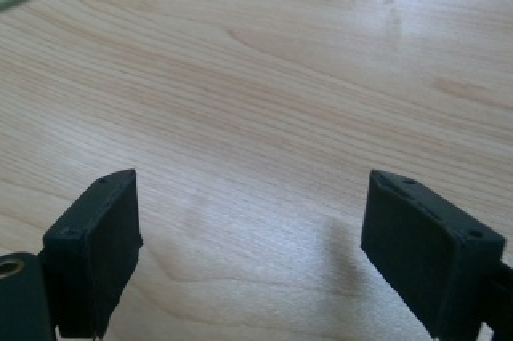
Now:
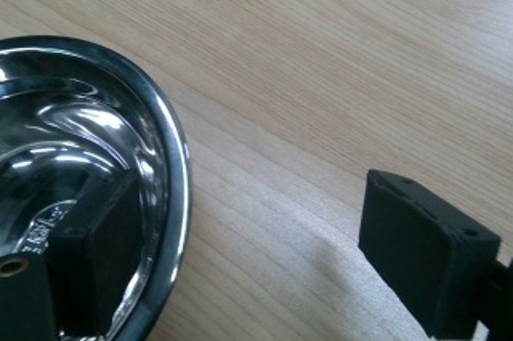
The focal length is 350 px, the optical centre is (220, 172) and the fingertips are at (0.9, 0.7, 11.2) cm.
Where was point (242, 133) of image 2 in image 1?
out of view
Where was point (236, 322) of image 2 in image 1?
out of view
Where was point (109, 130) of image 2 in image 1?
out of view
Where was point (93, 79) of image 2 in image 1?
out of view
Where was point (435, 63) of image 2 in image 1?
[131, 57]
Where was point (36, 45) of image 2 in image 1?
out of view
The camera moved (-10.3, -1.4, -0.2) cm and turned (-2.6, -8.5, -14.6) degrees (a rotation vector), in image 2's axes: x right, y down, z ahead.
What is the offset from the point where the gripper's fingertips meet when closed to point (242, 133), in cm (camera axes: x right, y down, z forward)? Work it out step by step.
Match in image 1: out of view, so can't triangulate
Estimated depth ≈ 16.0 cm
Right of the camera = (x − centre x) × depth ÷ focal length = (242 − 220) × 16.0 ÷ 350 = 1.0 cm
Down from the camera = (y − centre y) × depth ÷ focal length = (133 − 172) × 16.0 ÷ 350 = -1.8 cm
Offset = (right, down, depth) − fingertips = (1.0, -1.8, 16.0) − (0.9, 0.7, 11.2) = (0.1, -2.5, 4.8) cm
Between the fingers? no
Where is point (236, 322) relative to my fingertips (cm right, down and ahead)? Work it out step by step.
Match in image 1: out of view, so can't triangulate
Estimated depth ≈ 12.9 cm
Right of the camera = (x − centre x) × depth ÷ focal length = (236 − 220) × 12.9 ÷ 350 = 0.6 cm
Down from the camera = (y − centre y) × depth ÷ focal length = (322 − 172) × 12.9 ÷ 350 = 5.5 cm
Offset = (right, down, depth) − fingertips = (0.6, 5.5, 12.9) − (0.9, 0.7, 11.2) = (-0.3, 4.8, 1.7) cm
Between the fingers? no
